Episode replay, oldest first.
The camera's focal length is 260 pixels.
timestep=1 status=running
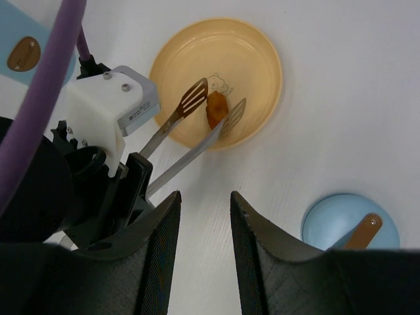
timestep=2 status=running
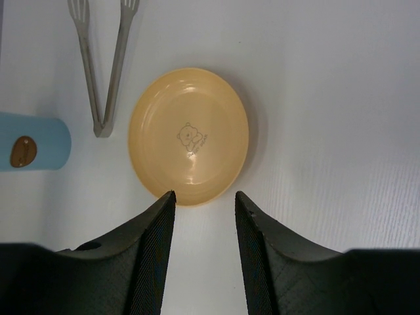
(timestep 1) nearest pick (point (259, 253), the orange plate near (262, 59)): point (259, 253)
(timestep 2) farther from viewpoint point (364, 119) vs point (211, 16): point (211, 16)
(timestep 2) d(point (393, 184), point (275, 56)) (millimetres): 209
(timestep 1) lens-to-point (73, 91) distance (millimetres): 167
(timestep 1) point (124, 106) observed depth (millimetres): 165
